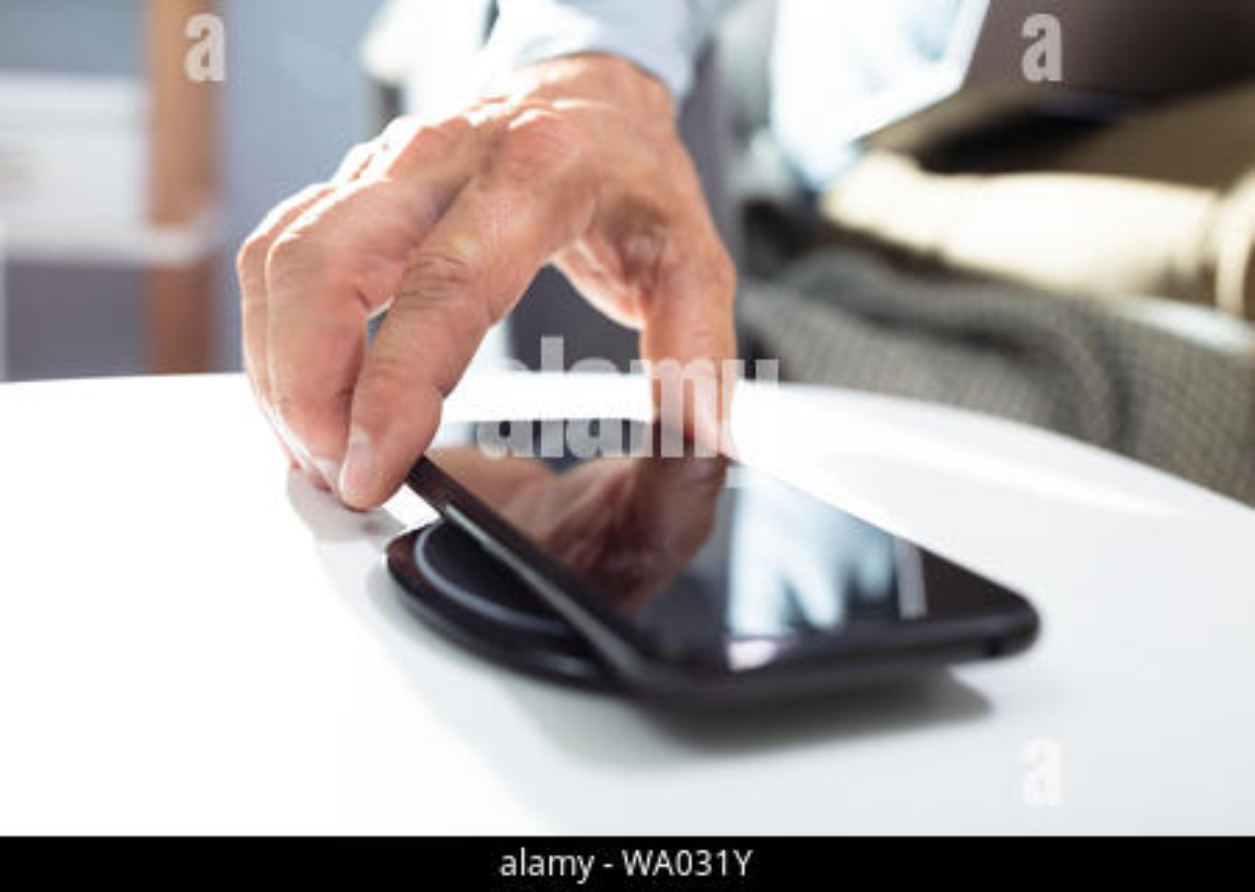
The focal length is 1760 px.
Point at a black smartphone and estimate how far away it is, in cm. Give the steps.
Position in the image: (698, 564)
Opposite edges: (408, 480), (1022, 648)
Apparent size = sqrt((1022 - 408)**2 + (648 - 480)**2) = 637 px
Actual size ~ 12.1 cm
Depth = focal length * actual size / apparent size = 1760 * 12.1 / 637 = 33.4 cm
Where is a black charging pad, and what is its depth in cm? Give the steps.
Position in the image: (489, 609)
Opposite edges: (391, 542), (614, 689)
Apparent size = sqrt((614 - 391)**2 + (689 - 542)**2) = 267 px
Actual size ~ 5.2 cm
Depth = focal length * actual size / apparent size = 1760 * 5.2 / 267 = 34.3 cm
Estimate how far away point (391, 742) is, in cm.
30.6
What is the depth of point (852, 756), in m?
0.302
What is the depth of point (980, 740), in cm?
31.2
